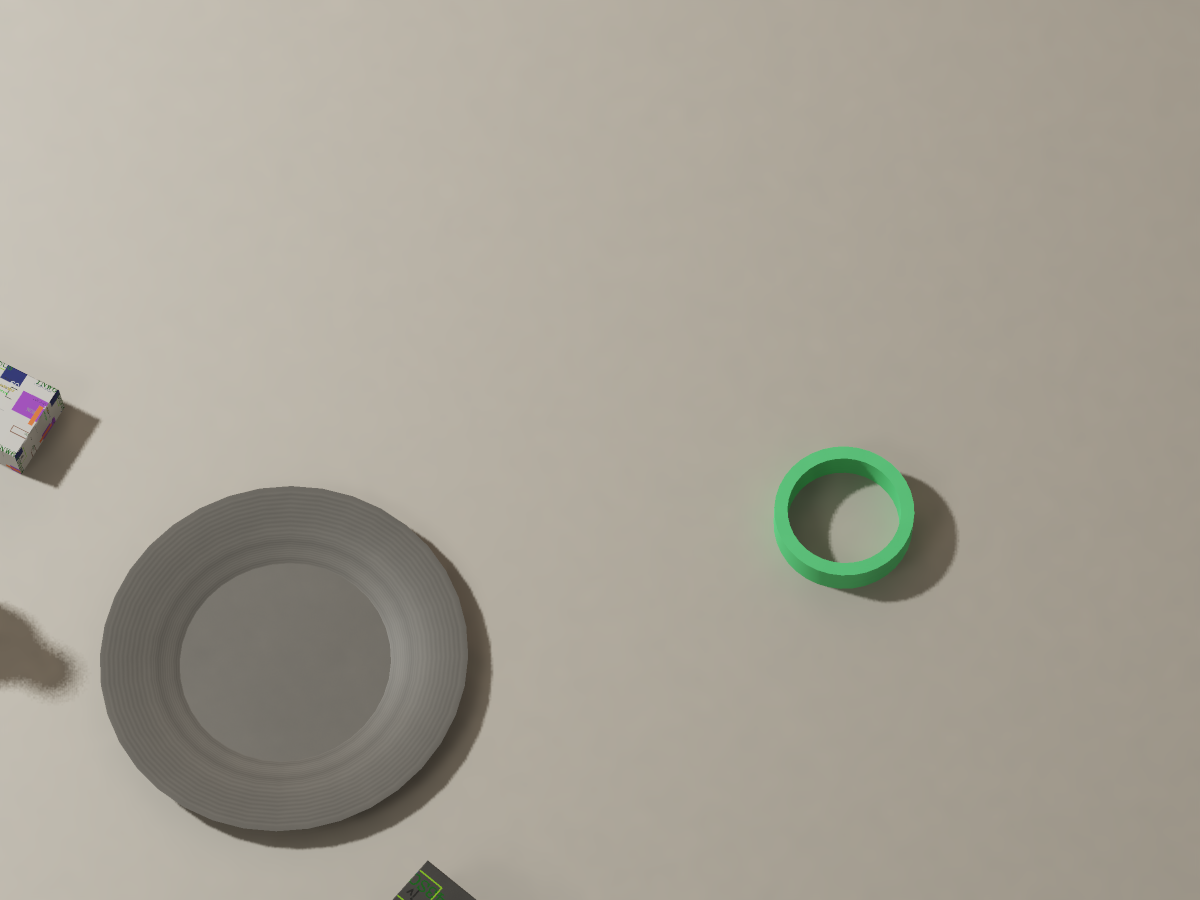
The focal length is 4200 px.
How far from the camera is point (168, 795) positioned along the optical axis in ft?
9.031

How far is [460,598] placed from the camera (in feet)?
9.252

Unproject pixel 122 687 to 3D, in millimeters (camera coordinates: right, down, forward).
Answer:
(-317, 157, 2785)

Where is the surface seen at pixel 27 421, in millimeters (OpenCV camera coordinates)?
(-388, -19, 2846)

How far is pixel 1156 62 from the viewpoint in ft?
9.755

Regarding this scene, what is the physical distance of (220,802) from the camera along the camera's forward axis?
275.2 centimetres

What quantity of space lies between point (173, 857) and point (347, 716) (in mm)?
147

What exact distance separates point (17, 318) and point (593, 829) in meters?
0.548

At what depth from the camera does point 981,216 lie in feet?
9.604

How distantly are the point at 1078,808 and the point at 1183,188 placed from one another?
1.524ft

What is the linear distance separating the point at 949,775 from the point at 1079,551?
0.183m

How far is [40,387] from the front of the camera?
2856mm

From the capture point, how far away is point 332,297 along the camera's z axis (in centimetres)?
291.3

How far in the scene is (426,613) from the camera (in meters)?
2.804

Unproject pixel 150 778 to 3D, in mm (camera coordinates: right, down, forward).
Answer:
(-295, 216, 2758)

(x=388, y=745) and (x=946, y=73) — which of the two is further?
(x=946, y=73)

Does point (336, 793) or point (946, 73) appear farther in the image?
point (946, 73)

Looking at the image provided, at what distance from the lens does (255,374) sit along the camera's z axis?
2890mm

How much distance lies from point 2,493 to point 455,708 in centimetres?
35.2

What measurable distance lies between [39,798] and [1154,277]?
2.759ft
